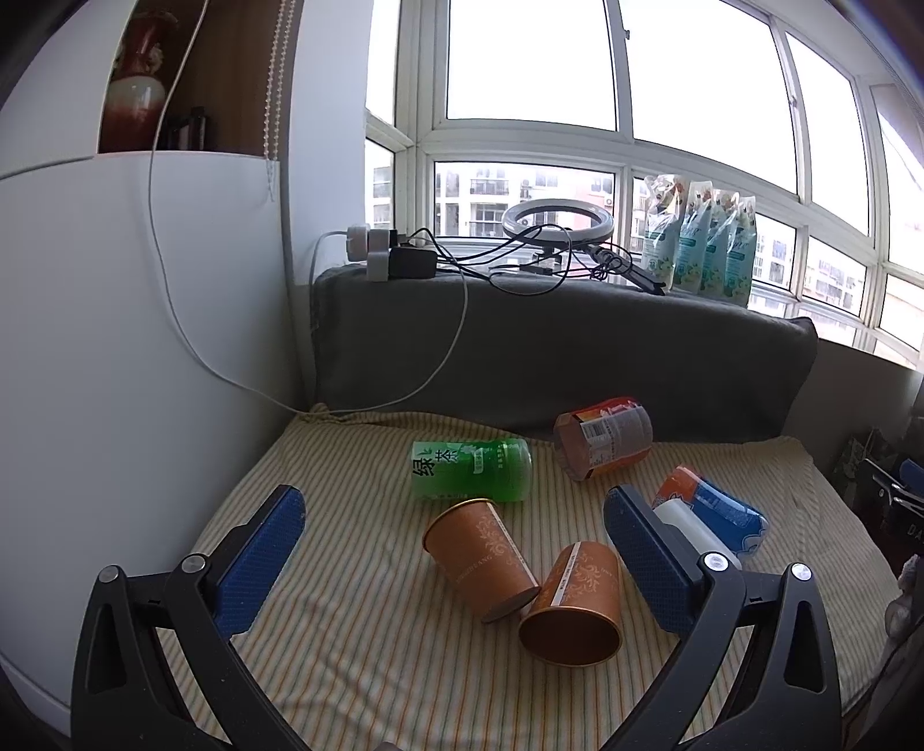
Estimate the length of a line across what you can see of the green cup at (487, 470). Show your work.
Actual span ~ 11.6 cm
Edges: (411, 470), (531, 470)
Span in pixels = 531 - 411 = 120 px
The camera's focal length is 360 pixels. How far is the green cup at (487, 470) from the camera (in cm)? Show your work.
Distance = focal length * actual span / span in pixels = 360 * 11.6 / 120 = 34.8 cm
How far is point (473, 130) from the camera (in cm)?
97.0
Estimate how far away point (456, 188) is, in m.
1.118
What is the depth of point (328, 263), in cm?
54.0
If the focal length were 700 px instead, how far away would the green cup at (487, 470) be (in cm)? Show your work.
Distance = focal length * actual span / span in pixels = 700 * 11.6 / 120 = 67.7 cm
